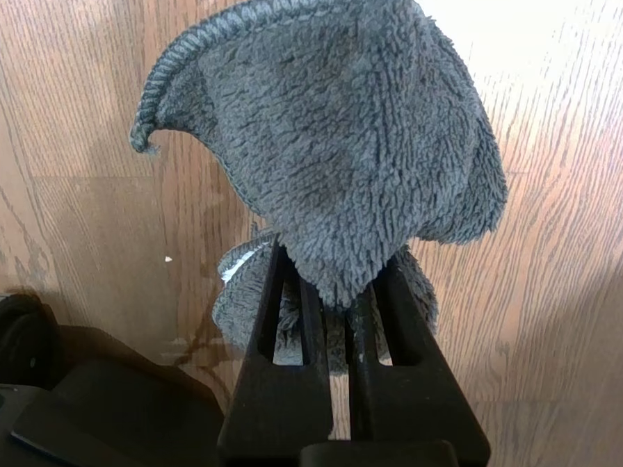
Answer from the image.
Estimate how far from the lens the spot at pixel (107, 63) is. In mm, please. 396 mm.
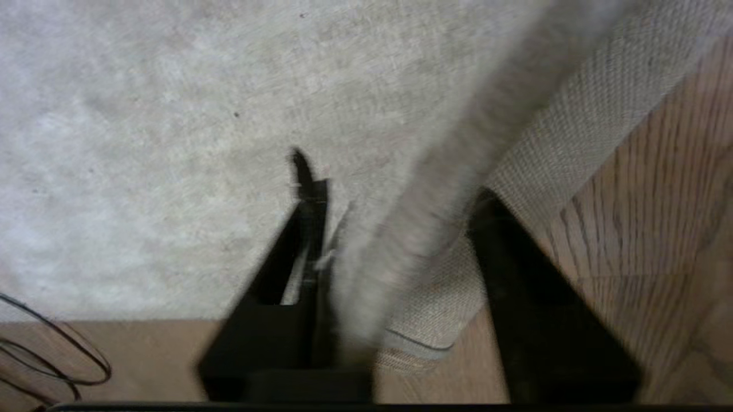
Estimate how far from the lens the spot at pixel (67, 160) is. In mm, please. 369 mm.
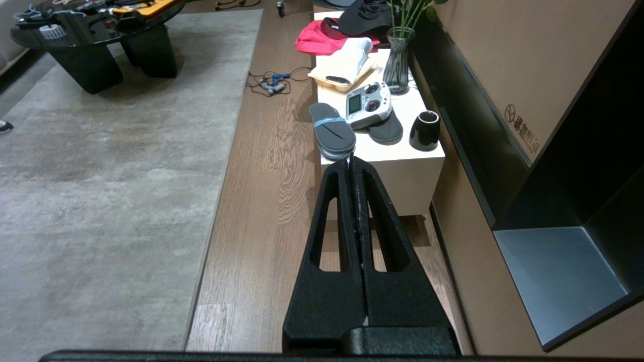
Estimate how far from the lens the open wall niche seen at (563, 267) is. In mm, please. 724 mm.
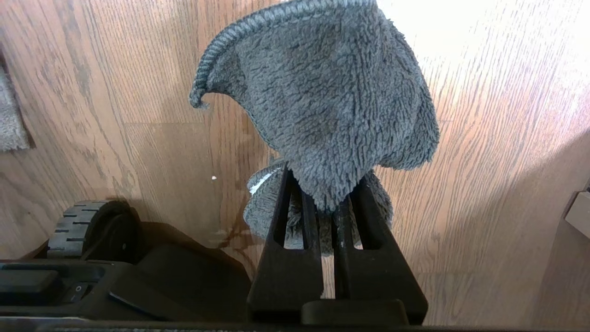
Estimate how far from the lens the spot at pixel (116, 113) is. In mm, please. 444 mm.
